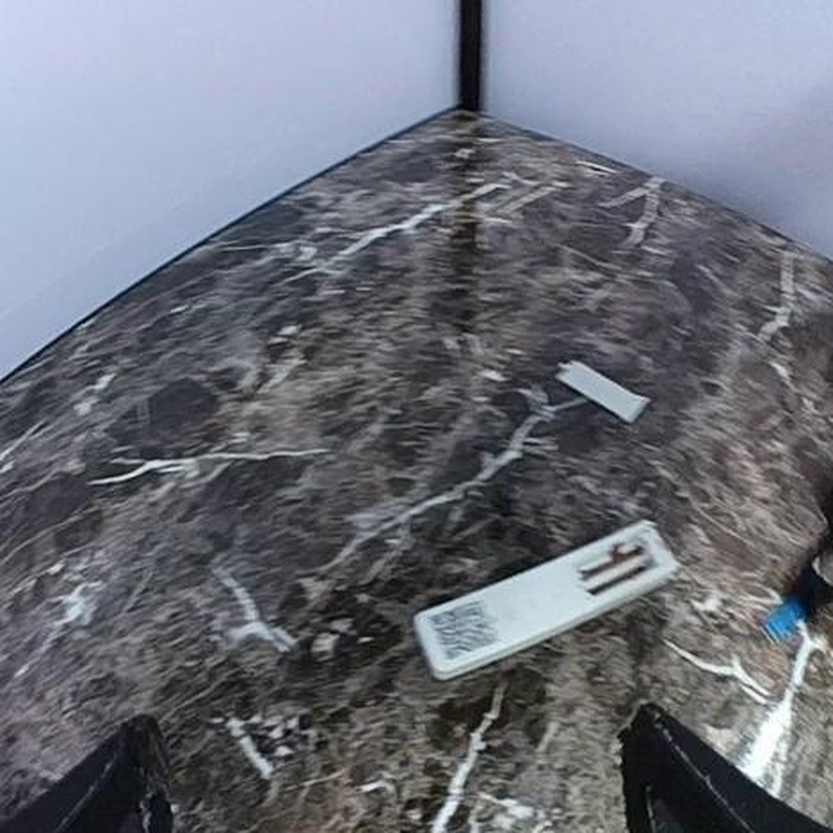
Quick one: is the white remote control leftward of the tool tip? Return a boolean.
=> False
How far in front of the end effector tip, along its axis, is the white remote control in centimetres?
=> 17.6
